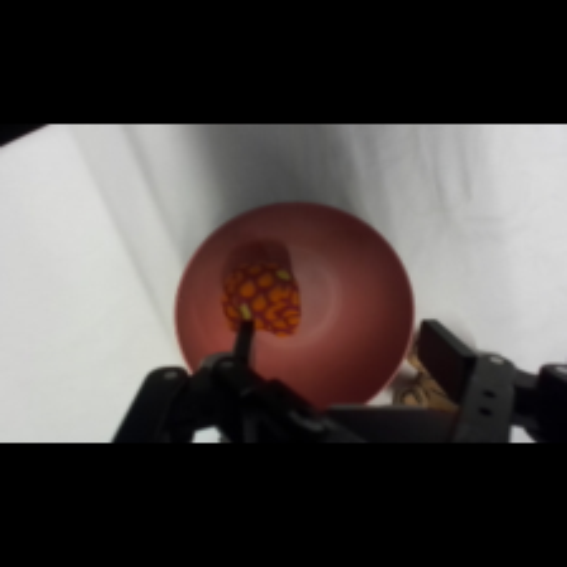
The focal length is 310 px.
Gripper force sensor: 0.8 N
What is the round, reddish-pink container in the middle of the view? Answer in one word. Bowl
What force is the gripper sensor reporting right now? 0.8 N
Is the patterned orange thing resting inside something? Yes, it is.
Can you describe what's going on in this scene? Black gripper parts reach in from the bottom of the view, over a reddish-pink bowl on a white, cloth-like surface. An orange object with a dark reddish pattern and a few yellow-green spots sits in the bowl. Something brown with dark markings is partly hidden behind the gripper on the right.
What's the z-distance of the pink bowl near (360, 284) from the camera? Tell me briefly. Maybe 258 mm.
